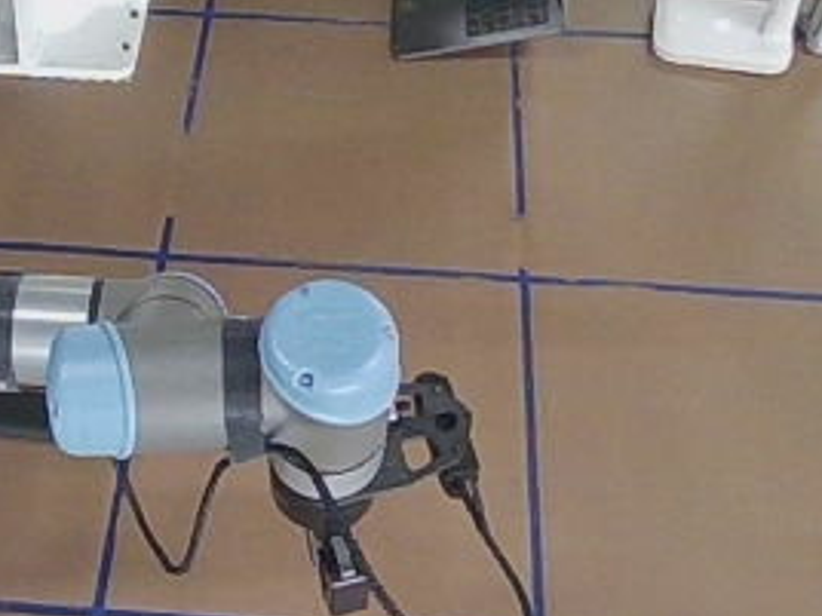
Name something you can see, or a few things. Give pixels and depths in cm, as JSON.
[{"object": "white desk lamp", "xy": [700, 32], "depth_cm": 143.8}]
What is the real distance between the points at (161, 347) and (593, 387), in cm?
65.8
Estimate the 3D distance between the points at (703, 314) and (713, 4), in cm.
48.1
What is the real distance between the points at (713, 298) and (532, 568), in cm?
38.0
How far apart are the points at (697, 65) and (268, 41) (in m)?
0.54
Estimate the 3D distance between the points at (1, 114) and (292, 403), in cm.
89.6
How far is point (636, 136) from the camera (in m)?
1.36
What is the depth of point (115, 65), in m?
1.41
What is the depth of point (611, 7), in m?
1.50
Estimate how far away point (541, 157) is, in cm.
134.3
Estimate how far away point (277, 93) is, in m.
1.40
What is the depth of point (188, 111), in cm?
138.2
